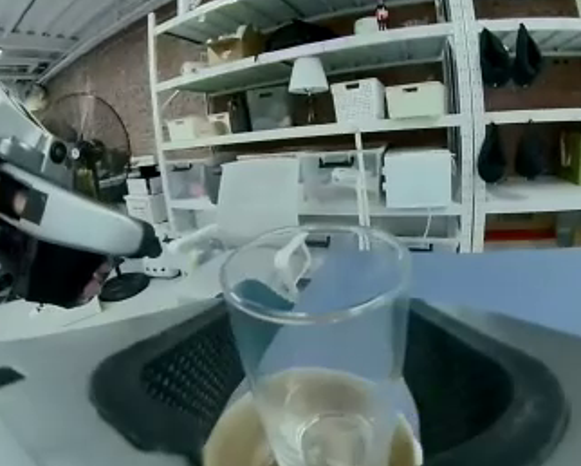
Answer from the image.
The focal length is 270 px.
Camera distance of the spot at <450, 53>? I'd estimate 125.0 cm.
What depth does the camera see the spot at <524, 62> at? Depth: 71.1 cm.
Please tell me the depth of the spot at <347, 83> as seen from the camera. Somewhere near 121.1 cm.
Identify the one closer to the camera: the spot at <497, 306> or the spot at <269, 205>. The spot at <497, 306> is nearer.
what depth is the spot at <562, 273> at About 28.5 cm.
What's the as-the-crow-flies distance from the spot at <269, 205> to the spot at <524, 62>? I'd say 129.5 cm.
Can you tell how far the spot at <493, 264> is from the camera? Looks like 35.7 cm.
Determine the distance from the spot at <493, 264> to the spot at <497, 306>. They're about 10.3 cm apart.
